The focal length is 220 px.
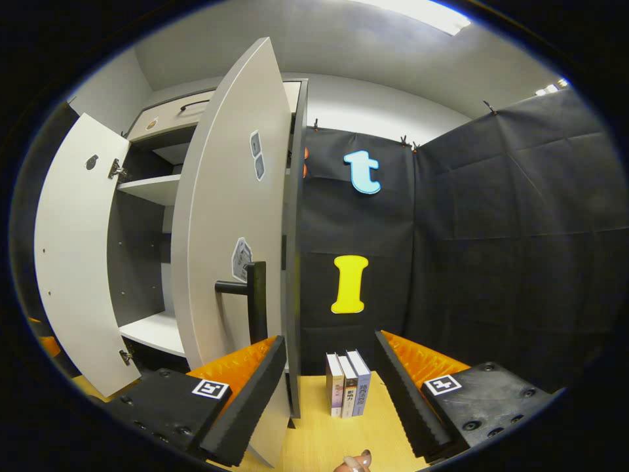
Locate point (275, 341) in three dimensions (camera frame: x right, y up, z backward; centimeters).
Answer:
(-2.9, -8.6, -13.2)

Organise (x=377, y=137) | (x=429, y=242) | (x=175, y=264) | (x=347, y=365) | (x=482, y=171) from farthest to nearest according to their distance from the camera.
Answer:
(x=377, y=137), (x=429, y=242), (x=482, y=171), (x=347, y=365), (x=175, y=264)

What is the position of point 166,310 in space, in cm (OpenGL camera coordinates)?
(-55.6, -30.6, -58.9)

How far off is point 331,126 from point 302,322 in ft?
4.315

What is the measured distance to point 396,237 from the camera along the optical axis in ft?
3.543

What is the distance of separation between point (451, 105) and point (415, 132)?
1185 millimetres

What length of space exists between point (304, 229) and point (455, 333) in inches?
36.05

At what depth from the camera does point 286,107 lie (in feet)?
1.157

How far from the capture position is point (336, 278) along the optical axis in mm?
1028

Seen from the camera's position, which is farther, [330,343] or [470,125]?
[330,343]

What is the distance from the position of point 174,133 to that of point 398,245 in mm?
1137

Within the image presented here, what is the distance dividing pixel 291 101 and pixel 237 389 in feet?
1.783

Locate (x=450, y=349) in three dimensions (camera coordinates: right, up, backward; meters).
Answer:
(0.616, -0.584, -0.673)

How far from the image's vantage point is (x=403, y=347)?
0.103 meters

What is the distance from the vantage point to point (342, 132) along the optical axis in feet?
3.620

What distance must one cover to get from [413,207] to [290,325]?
1.049 m

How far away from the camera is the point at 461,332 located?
650 millimetres

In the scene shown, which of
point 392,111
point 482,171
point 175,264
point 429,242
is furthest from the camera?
point 392,111

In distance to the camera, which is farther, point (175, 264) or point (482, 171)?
point (482, 171)

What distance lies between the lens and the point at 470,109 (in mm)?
1533

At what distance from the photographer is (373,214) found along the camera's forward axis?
3.521 ft

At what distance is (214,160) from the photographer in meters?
0.144

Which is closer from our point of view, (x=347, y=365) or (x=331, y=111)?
(x=347, y=365)
